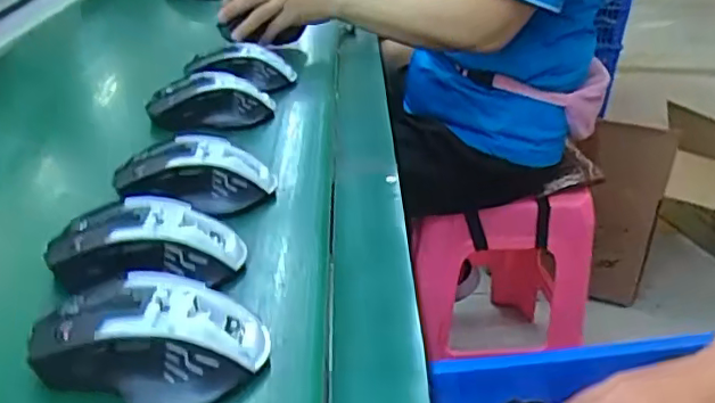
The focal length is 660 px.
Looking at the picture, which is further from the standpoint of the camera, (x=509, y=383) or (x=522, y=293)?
(x=522, y=293)

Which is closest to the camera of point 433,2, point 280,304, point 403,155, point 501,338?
point 280,304

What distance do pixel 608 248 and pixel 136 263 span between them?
125.6 cm

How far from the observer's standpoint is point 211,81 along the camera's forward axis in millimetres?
616

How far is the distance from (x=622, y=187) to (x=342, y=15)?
769 millimetres

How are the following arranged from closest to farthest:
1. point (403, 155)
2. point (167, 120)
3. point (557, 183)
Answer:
point (167, 120)
point (403, 155)
point (557, 183)

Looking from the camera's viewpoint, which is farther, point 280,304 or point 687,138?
point 687,138

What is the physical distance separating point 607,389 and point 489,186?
0.591 m

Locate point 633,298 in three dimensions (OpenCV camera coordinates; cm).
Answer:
(65.2, 23.0, 155.3)

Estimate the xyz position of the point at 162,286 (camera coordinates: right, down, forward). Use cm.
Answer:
(-10.1, 4.4, 34.2)

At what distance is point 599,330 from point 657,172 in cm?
39.3

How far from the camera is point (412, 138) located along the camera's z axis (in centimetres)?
94.4

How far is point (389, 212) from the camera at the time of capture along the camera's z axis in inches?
18.76

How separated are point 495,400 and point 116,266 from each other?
57.3 centimetres

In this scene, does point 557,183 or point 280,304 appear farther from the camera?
point 557,183

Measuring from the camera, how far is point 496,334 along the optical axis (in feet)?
4.791

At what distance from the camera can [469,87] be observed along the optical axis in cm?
95.0

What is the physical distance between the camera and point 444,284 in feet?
3.590

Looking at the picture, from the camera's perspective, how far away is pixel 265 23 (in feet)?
2.841

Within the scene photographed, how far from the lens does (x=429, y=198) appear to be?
1.004 m

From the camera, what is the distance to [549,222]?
1101 millimetres

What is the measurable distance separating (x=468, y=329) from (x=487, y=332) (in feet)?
0.160

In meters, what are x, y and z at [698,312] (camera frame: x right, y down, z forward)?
(0.812, 0.264, 1.567)
